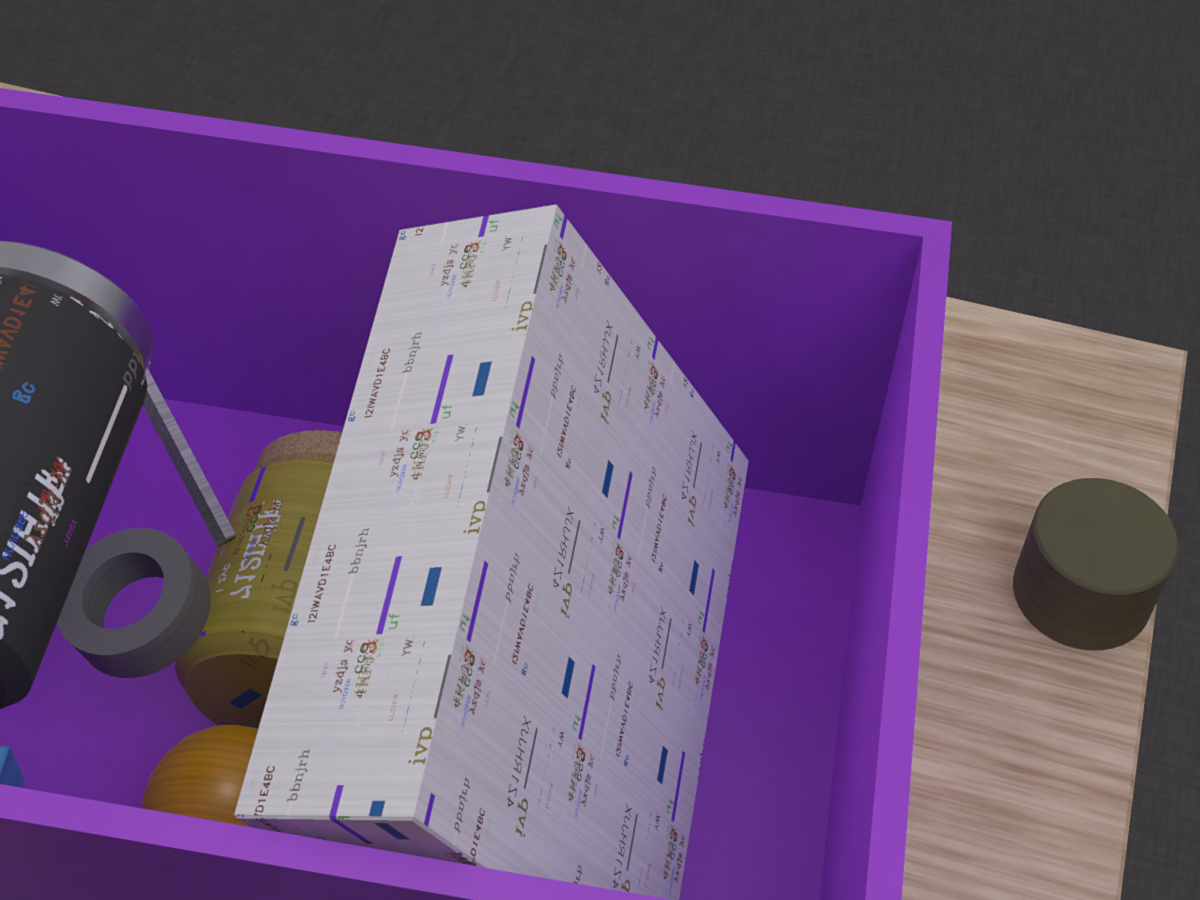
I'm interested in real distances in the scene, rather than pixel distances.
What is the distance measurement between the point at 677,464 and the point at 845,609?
0.152m

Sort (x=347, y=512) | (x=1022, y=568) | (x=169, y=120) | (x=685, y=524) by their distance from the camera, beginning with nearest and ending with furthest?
(x=347, y=512) < (x=685, y=524) < (x=169, y=120) < (x=1022, y=568)

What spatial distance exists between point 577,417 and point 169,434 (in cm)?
18.9

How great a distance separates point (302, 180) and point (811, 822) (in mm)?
320

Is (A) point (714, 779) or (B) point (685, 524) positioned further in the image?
(A) point (714, 779)

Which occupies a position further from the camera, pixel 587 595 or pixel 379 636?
pixel 587 595

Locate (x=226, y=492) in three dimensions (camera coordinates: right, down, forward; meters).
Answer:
(-0.164, 0.019, 0.819)

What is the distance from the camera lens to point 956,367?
884 mm

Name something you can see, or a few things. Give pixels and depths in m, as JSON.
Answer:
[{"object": "box", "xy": [508, 577], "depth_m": 0.562}]

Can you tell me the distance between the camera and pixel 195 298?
793 mm

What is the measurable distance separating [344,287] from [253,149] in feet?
0.252

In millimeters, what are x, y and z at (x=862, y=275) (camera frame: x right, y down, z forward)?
(101, -67, 715)

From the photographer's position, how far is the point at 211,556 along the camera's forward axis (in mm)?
797

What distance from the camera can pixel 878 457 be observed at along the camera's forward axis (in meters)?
0.755

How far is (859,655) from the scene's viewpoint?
69.3cm

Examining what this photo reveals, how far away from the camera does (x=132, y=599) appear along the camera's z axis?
2.566 ft

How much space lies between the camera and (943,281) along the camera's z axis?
68.0cm

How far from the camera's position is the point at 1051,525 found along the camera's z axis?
0.771 metres
